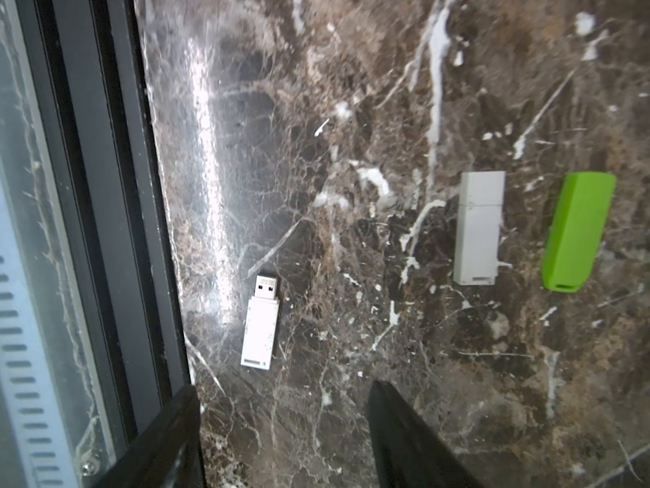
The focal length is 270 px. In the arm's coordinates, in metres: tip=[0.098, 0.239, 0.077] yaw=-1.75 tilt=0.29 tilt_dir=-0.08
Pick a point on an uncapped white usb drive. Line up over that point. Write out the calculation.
Uncapped white usb drive: at (261, 323)
Spot straight below the gripper: (291, 310)
Offset right in the picture ≈ -0.018 m
Offset up in the picture ≈ -0.005 m
Picture right, in the arm's axes = (cos(yaw), sin(yaw)) = (cos(-1.75), sin(-1.75)) = (-0.178, -0.984)
Picture up, in the arm's axes = (-sin(yaw), cos(yaw)) = (0.984, -0.178)
Move = offset right * picture right + offset up * picture up = -0.018 * (-0.178, -0.984) + (-0.005) * (0.984, -0.178) = (-0.002, 0.019) m
Target = tip + move = (0.098, 0.239) + (-0.002, 0.019) = (0.096, 0.258) m
Length of the move = sqrt((-0.002)^2 + 0.019^2) = 0.019 m
Lined up before the move (within 0.02 m)? 0.019 < 0.02, so yes
